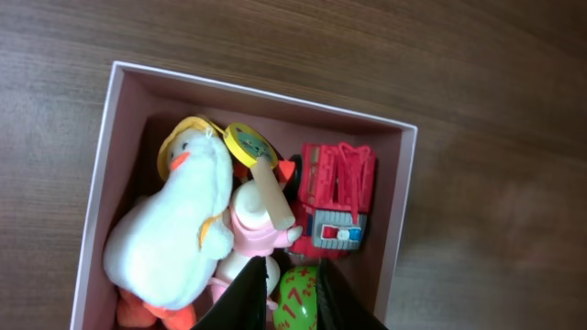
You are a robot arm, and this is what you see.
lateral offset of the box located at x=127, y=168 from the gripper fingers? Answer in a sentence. Relative to the jaws, the side-to-side position of the box is 117 mm to the left.
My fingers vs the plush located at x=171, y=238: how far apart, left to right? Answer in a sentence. The lateral move that lines the hand up with the plush located at x=171, y=238 is 78 mm to the left.
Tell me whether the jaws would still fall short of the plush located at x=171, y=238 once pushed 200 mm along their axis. no
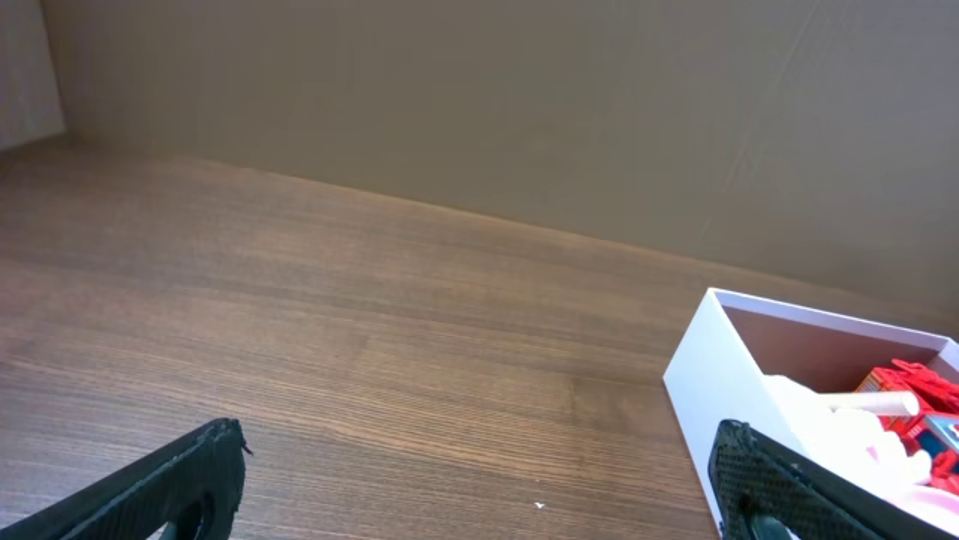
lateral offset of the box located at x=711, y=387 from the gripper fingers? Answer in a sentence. Relative to the jaws, the side-to-side position of the box is 155 mm to the right.
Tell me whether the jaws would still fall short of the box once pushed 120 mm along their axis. yes
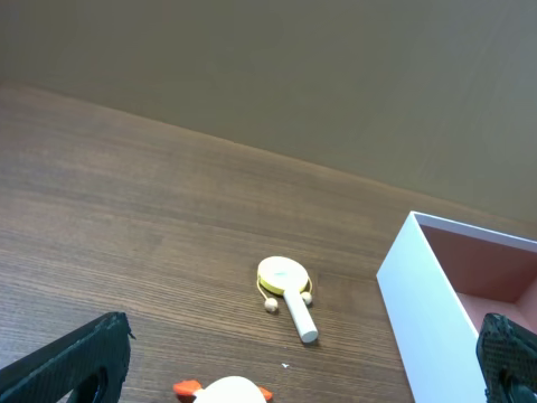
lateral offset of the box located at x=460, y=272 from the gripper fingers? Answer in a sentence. Relative to the jaws, the side-to-side position of the box is 171 mm to the right.
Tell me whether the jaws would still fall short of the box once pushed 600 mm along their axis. no
